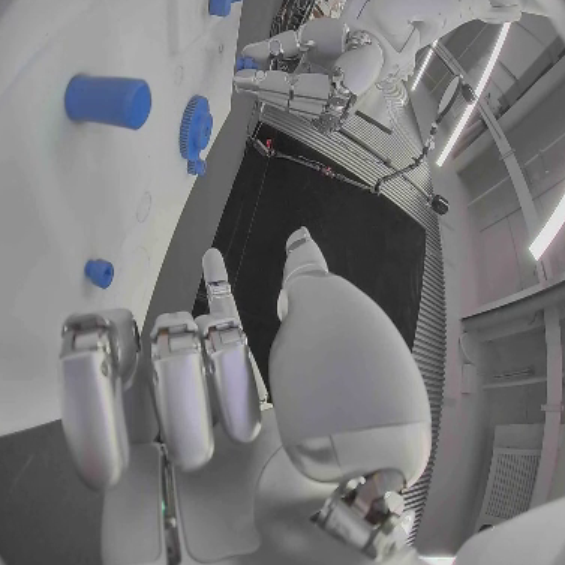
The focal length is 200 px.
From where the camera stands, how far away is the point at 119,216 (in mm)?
120

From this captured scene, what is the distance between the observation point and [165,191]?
198mm

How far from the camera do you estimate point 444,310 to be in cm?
141.6

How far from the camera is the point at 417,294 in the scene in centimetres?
125.3

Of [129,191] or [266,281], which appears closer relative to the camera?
[129,191]

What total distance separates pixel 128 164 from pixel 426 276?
179.3cm

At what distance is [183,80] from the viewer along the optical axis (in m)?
0.144

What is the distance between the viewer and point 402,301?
1203 millimetres

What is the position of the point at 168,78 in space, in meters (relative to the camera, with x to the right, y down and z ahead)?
(-0.093, -0.137, 0.120)

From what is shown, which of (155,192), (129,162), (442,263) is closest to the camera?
(129,162)

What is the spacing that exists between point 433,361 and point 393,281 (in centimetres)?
69.6

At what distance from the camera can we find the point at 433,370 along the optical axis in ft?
4.192

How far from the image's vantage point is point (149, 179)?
15.2cm

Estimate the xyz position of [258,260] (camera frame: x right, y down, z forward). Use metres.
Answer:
(-0.120, -0.091, 1.015)

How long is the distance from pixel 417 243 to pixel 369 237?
1.569ft

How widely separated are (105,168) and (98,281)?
56mm

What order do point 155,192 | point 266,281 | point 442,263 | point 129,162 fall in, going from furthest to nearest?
1. point 442,263
2. point 266,281
3. point 155,192
4. point 129,162

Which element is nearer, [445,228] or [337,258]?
[337,258]

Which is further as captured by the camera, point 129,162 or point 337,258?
point 337,258

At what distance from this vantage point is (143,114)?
2.37 inches

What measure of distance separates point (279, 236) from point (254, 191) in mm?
241

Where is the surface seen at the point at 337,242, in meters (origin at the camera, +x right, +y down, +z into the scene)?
(0.315, -0.185, 1.124)

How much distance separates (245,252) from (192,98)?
0.831 metres
